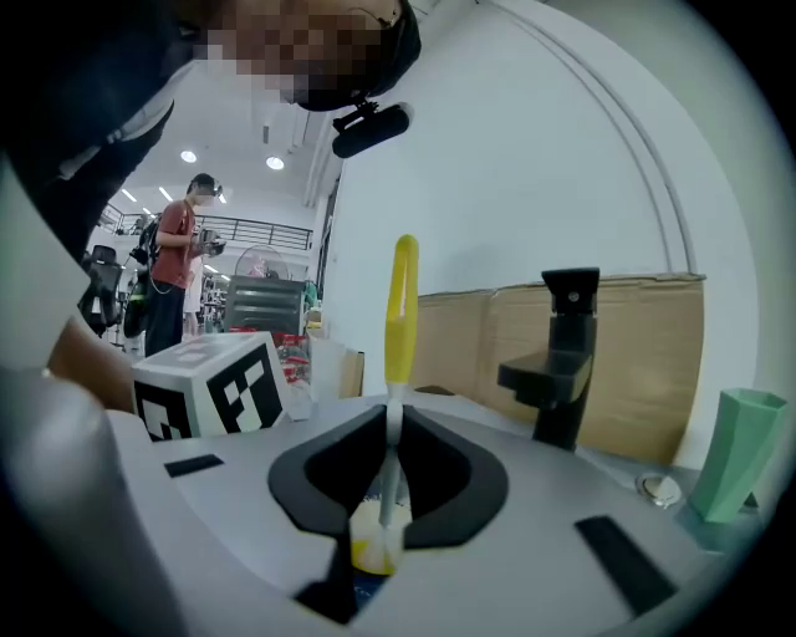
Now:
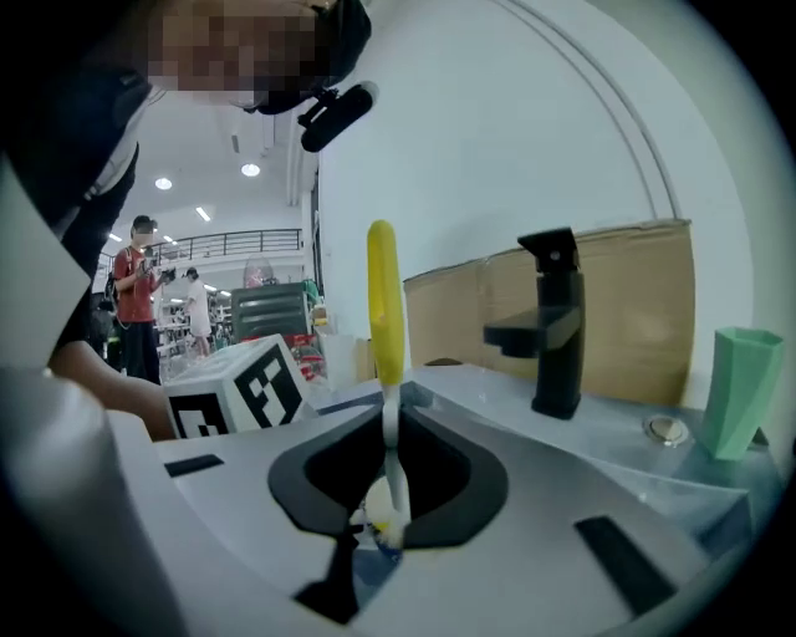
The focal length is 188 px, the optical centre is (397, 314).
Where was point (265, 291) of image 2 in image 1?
[264, 284]
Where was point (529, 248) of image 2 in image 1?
[550, 284]
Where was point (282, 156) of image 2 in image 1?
[308, 156]
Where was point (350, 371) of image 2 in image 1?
[334, 381]
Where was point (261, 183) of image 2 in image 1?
[283, 178]
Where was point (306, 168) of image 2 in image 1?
[329, 173]
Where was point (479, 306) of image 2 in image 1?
[481, 338]
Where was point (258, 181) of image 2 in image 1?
[280, 175]
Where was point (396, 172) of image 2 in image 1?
[416, 191]
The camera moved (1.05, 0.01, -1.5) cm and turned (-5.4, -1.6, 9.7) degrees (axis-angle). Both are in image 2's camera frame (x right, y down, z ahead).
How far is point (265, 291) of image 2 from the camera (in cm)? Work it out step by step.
Match in image 1: (264, 284)
Lens distortion: too large to triangulate
Depth by eye ≈ 104.2 cm
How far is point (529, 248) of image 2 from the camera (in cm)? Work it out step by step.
Match in image 1: (550, 284)
Lens distortion: too large to triangulate
Depth by eye ≈ 14.0 cm
